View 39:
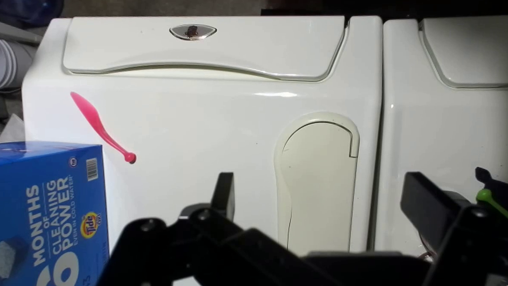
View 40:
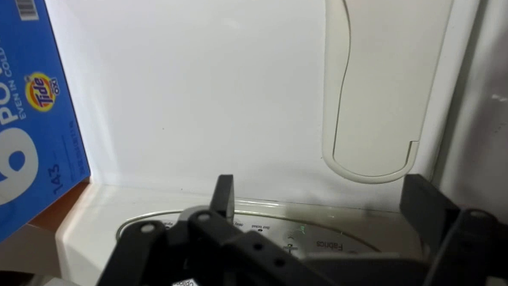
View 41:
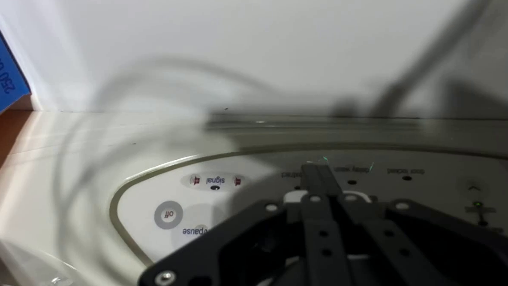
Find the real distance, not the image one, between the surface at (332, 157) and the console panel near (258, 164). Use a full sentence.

The distance from the surface at (332, 157) to the console panel near (258, 164) is 5.2 centimeters.

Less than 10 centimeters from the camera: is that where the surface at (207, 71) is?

No.

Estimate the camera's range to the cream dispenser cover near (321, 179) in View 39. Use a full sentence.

The estimated depth of the cream dispenser cover near (321, 179) in View 39 from the camera is 51.6 centimeters.

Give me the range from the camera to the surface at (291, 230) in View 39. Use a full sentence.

Relative to the camera, the surface at (291, 230) in View 39 sits at a depth of 53.8 centimeters.

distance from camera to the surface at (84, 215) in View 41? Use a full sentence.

The photo places the surface at (84, 215) in View 41 at a depth of 21.0 centimeters.

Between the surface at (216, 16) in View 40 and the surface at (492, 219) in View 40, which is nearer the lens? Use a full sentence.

Of the surface at (492, 219) in View 40 and the surface at (216, 16) in View 40, nearest the camera position is the surface at (492, 219) in View 40.

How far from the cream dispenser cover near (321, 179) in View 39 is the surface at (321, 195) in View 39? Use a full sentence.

Going straight from the surface at (321, 195) in View 39 to the cream dispenser cover near (321, 179) in View 39 covers 2.8 centimeters.

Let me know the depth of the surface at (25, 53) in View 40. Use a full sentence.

The distance between the lens and the surface at (25, 53) in View 40 is 37.2 centimeters.

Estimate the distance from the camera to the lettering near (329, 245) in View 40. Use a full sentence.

Along the camera's viewing axis, the lettering near (329, 245) in View 40 is 40.6 centimeters out.

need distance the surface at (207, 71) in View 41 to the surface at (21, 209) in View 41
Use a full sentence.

As the crow flies, the surface at (207, 71) in View 41 to the surface at (21, 209) in View 41 is 15.6 centimeters.

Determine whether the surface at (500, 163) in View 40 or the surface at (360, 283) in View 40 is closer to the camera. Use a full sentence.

Looking at the surface at (500, 163) in View 40 and the surface at (360, 283) in View 40, the camera sits closer to the surface at (360, 283) in View 40.

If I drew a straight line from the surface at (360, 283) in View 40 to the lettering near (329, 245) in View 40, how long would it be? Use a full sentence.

distance from the surface at (360, 283) in View 40 to the lettering near (329, 245) in View 40 is roughly 34.2 centimeters

